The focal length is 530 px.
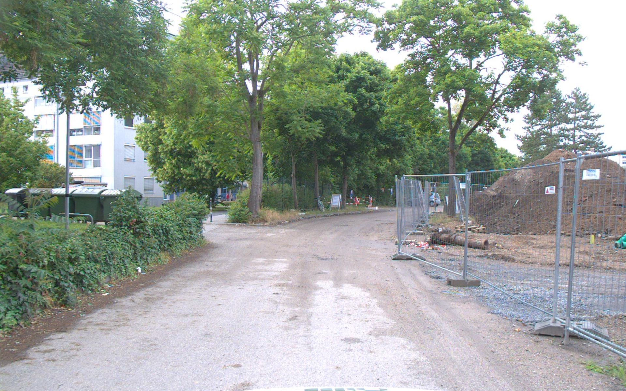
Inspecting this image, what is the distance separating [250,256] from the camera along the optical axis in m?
12.5

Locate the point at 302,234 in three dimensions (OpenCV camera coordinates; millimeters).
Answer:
(-582, 1448, 18990)

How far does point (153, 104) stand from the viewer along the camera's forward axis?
12.5 m

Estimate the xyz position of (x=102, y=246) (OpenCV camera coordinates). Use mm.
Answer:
(-3530, 849, 8603)

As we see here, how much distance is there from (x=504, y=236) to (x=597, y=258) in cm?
575

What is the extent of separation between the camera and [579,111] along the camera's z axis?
77.7 metres

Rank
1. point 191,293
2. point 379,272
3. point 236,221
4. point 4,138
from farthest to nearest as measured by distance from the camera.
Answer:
point 4,138 → point 236,221 → point 379,272 → point 191,293

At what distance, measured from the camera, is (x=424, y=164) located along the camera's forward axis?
6926 centimetres

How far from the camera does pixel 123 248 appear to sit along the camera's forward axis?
927 centimetres

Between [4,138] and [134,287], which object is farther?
[4,138]

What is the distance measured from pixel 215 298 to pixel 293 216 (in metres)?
20.1

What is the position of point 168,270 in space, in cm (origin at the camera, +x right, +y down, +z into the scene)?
(-283, 141, 992)

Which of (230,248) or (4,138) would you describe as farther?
(4,138)

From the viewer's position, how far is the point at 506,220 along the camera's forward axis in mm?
21736

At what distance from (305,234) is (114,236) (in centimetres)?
1019

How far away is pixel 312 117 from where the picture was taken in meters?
24.1

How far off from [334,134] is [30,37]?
2811cm

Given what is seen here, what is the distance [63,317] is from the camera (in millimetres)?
6227

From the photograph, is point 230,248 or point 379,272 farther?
point 230,248

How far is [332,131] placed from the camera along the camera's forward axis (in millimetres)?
28616

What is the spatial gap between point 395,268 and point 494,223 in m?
12.9

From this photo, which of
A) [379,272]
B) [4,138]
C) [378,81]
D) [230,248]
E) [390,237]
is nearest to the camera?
[379,272]

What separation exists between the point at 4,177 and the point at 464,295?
41.5 meters
